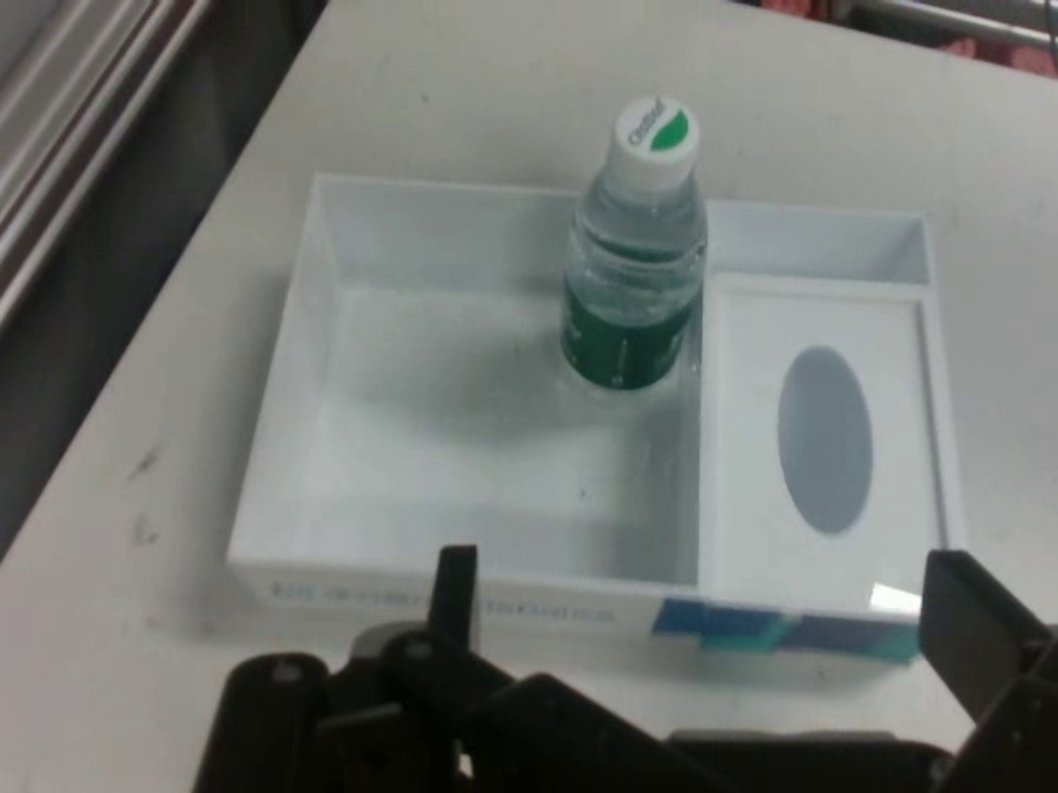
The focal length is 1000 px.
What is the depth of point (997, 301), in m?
0.552
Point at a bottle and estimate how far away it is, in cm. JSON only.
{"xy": [637, 238], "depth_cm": 41.2}
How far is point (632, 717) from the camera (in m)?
0.453
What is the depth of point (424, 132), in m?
0.606
